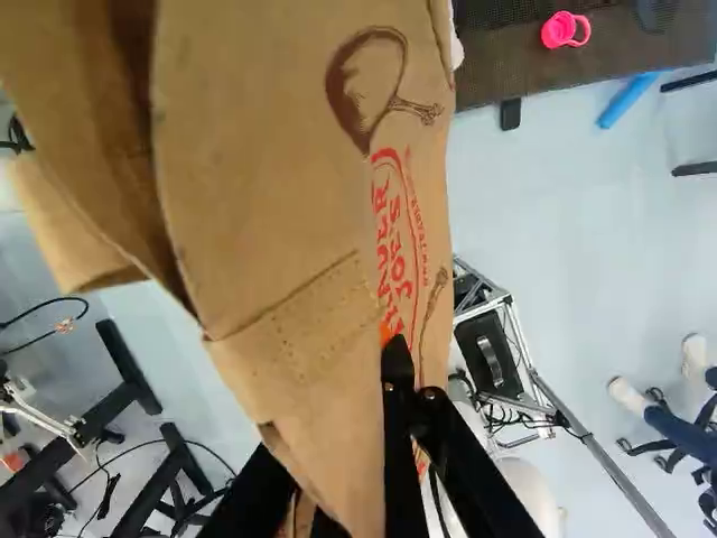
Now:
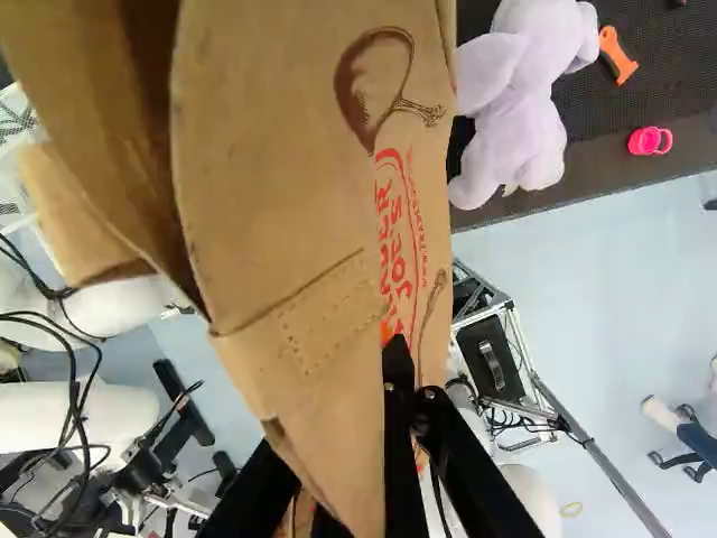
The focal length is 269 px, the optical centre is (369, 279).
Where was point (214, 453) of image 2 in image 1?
[162, 424]
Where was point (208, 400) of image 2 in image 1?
[157, 368]
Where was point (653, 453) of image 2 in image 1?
[622, 439]
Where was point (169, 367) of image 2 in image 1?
[113, 328]
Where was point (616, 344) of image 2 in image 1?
[580, 319]
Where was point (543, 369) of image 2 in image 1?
hidden
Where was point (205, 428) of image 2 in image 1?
[151, 396]
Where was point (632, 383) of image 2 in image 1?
[597, 363]
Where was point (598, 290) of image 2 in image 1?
[560, 260]
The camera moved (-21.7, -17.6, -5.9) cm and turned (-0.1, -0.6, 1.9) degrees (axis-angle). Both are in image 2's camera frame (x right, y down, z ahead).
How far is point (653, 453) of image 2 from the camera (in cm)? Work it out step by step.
Same point in image 1: (622, 439)
Lens distortion: too large to triangulate
Depth ~ 162.2 cm
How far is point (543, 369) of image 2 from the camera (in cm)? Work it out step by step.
Same point in image 1: hidden, so can't triangulate
Depth ~ 143.3 cm
